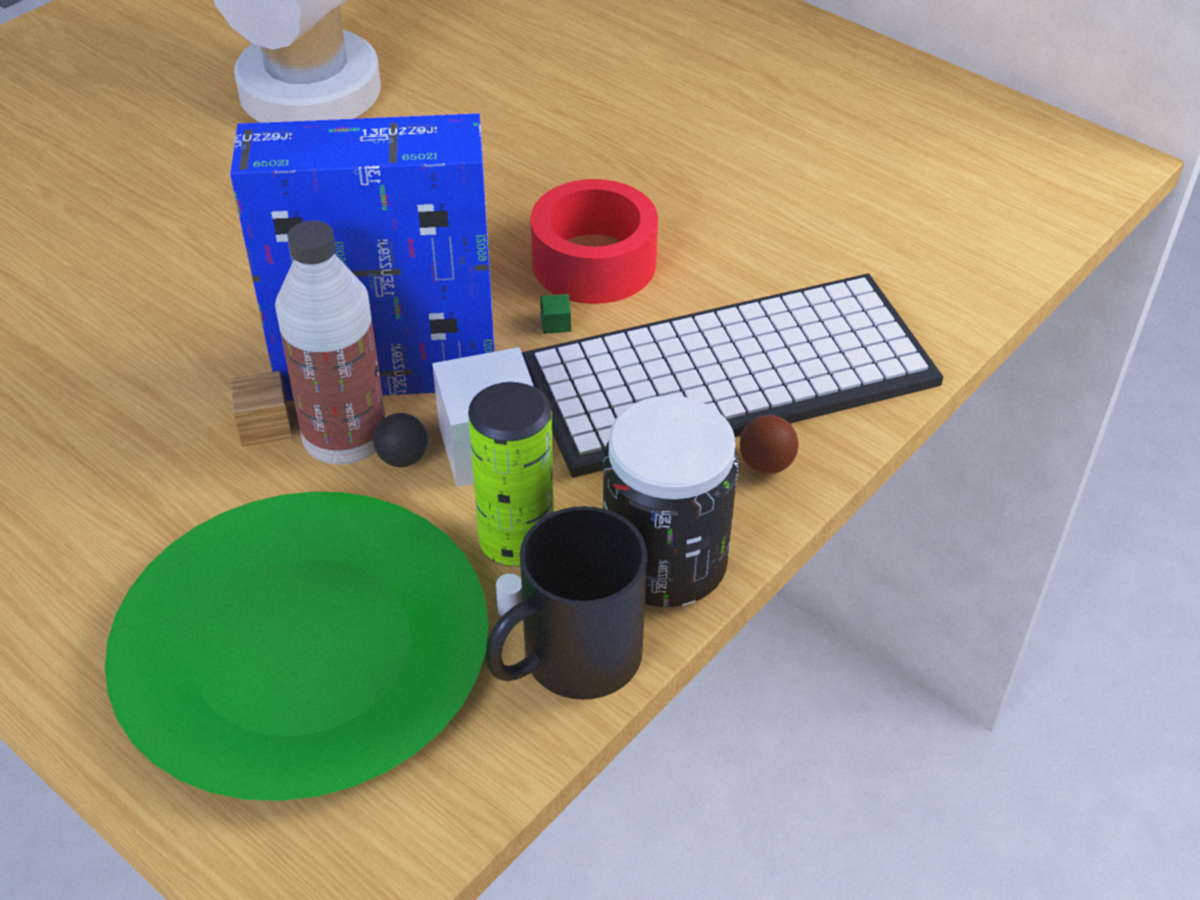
> Estimate the camera's range to the plate @ (x=296, y=646).
978 millimeters
> The ball @ (x=400, y=440) is how far from the camera?
1065 millimeters
> Report the depth value at the surface at (x=213, y=528).
1033 millimeters
> I need to know: is the keyboard @ (x=735, y=364) over 460 millimeters from the camera?
Yes
> Check whether the distance from the camera to the surface at (x=905, y=476) is below 800 millimeters.
No
> Give me the difference in range between the surface at (x=945, y=431) and the surface at (x=481, y=177), the first being farther.
765 millimeters
> How distant is the ball @ (x=400, y=440) from the surface at (x=1095, y=814)?
1289 millimeters
